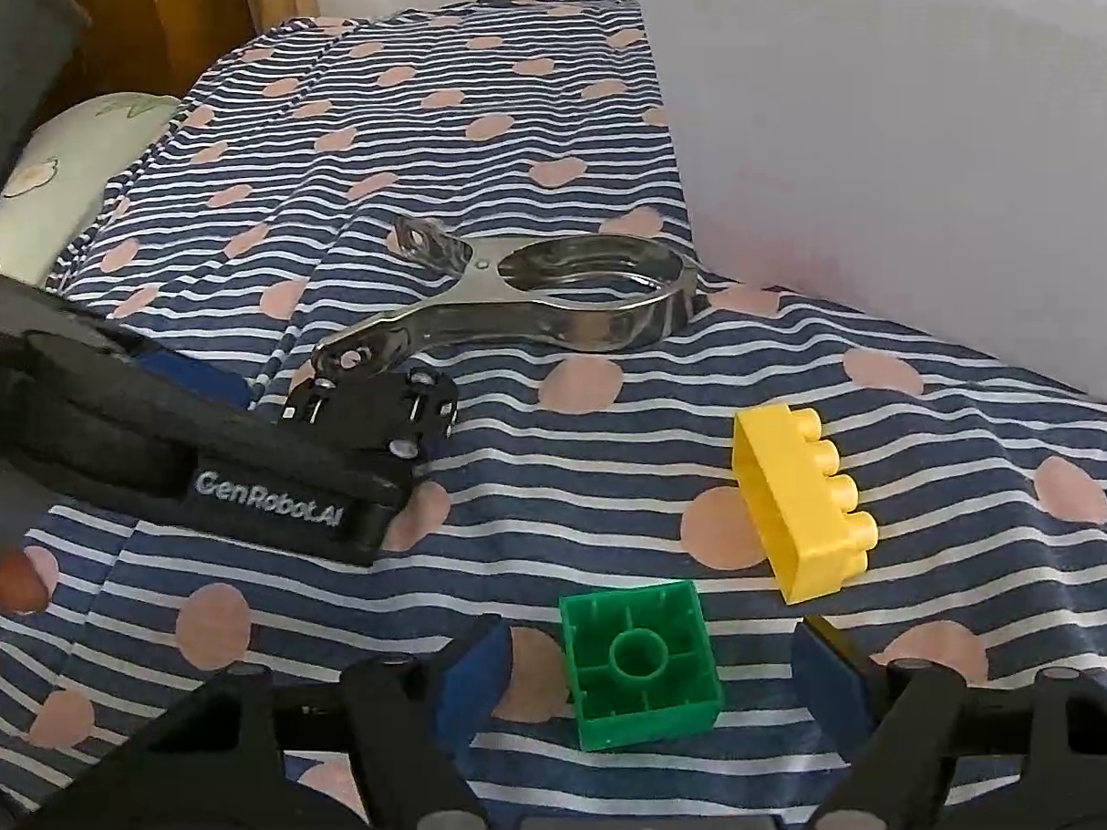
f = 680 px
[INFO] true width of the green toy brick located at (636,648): 3 centimeters
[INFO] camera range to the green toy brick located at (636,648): 14 centimeters
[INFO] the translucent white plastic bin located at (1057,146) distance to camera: 13 centimeters
